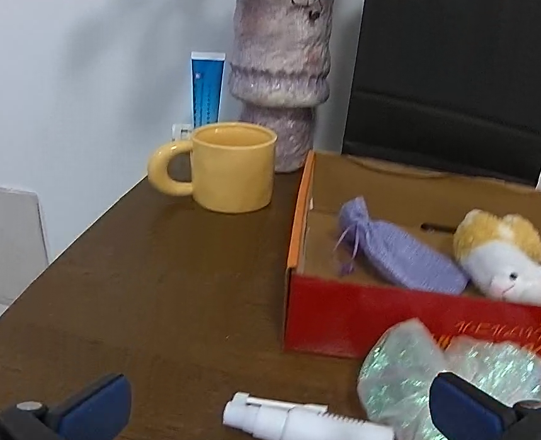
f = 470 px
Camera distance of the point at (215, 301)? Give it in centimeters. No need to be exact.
38 centimeters
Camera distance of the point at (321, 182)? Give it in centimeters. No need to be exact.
51 centimeters
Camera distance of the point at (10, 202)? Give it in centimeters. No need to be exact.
90 centimeters
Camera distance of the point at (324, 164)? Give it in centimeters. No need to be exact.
50 centimeters
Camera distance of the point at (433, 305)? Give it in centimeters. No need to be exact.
29 centimeters
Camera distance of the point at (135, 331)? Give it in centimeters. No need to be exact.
34 centimeters
